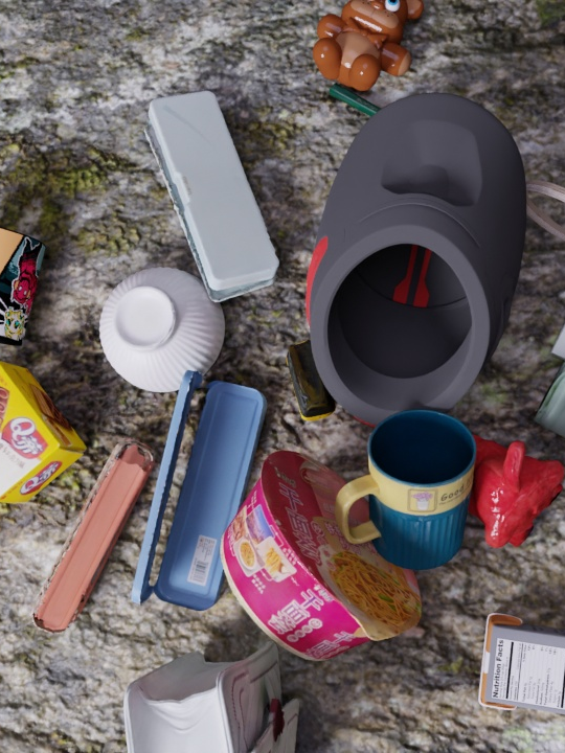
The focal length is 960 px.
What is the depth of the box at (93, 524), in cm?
88.1
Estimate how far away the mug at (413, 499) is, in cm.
76.2
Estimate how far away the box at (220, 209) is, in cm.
88.7
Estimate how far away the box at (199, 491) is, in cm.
84.9
